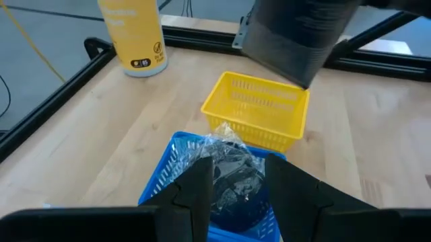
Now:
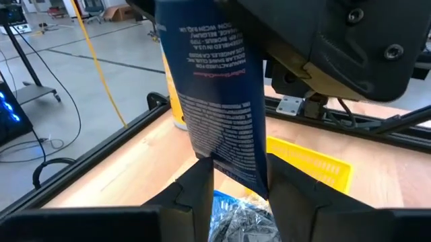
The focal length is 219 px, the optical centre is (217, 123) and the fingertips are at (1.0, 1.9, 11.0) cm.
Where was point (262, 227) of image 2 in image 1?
[231, 156]
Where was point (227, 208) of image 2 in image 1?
[194, 146]
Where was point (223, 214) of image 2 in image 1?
[190, 153]
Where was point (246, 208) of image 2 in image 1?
[213, 142]
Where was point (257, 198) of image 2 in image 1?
[224, 131]
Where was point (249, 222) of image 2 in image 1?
[218, 154]
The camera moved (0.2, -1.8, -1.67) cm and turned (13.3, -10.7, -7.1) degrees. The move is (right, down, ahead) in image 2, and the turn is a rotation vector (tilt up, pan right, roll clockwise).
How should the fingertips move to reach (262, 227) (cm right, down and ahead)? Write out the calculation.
In image 1: (231, 156)
Lens distortion: small
Corrected for the turn = (231, 156) rotated by (-13.3, 10.7, 7.1) degrees = (268, 217)
Shift in y = 217 - 227 = -10 px
Pixels from centre = 217 - 123 = 94 px
Depth = (focal length * move down - pixels from centre * move ahead) / shift = (219 * (-1.8) - 94 * (-1.67)) / (-10) = (-394.2 - (-156.98)) / (-10) = -237.22 / (-10) = 23.7 cm
Right of the camera ≈ 5.0 cm
Down from the camera ≈ 11.4 cm
Offset = (right, down, depth) - fingertips = (5.0, 11.4, 23.7) - (1.0, 1.9, 11.0) = (4.0, 9.5, 12.7) cm
Would closing now pinch that exact spot? no
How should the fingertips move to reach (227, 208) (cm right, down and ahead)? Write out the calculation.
In image 1: (194, 146)
Lens distortion: small
Corrected for the turn = (194, 146) rotated by (-13.3, 10.7, 7.1) degrees = (229, 199)
Shift in y = 199 - 208 = -9 px, too small to triangulate
Depth by eye ≈ 28.7 cm
Right of the camera ≈ 1.4 cm
Down from the camera ≈ 11.3 cm
Offset = (right, down, depth) - fingertips = (1.4, 11.3, 28.7) - (1.0, 1.9, 11.0) = (0.4, 9.4, 17.7) cm
Would closing now pinch that exact spot? no
